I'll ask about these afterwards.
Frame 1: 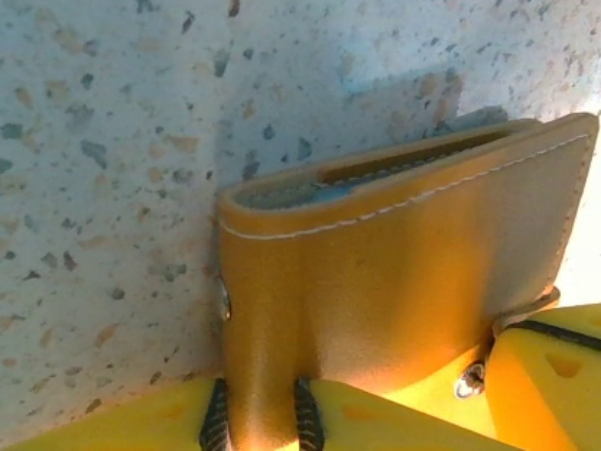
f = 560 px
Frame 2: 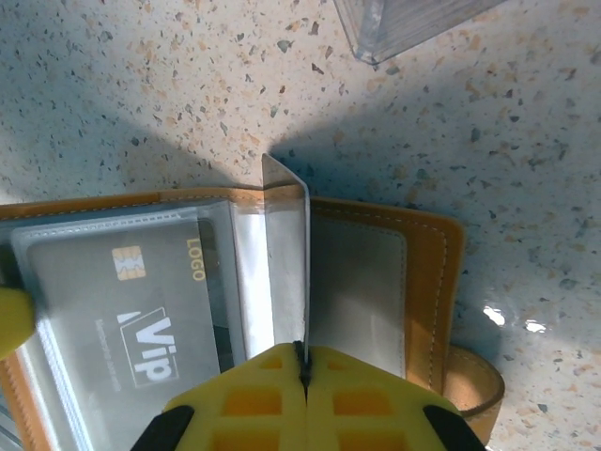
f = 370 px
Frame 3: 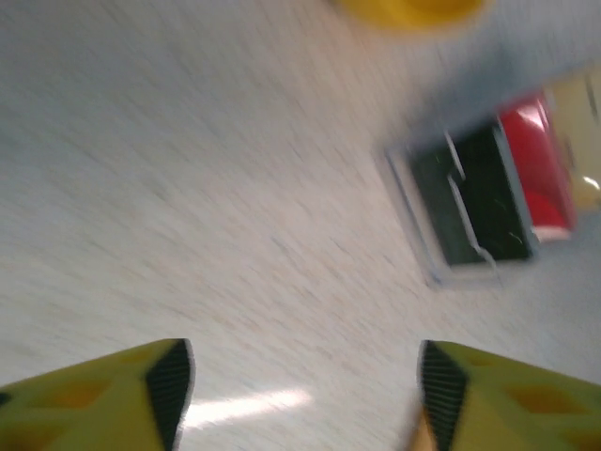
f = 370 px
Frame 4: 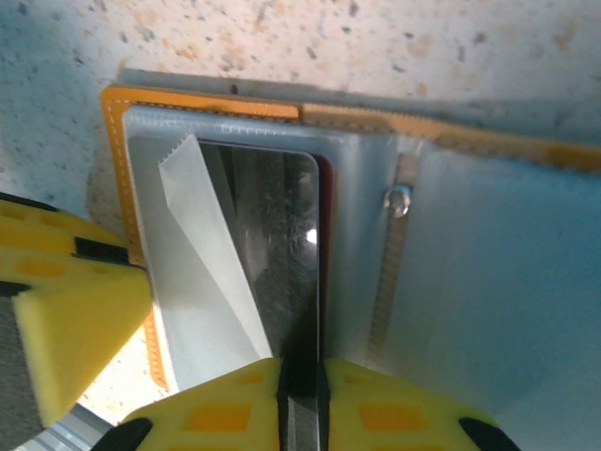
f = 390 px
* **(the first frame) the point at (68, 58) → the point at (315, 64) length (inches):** 1.4
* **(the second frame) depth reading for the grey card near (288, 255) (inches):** 4.2
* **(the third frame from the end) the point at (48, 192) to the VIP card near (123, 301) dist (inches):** 3.7
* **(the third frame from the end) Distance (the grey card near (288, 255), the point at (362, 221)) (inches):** 0.9
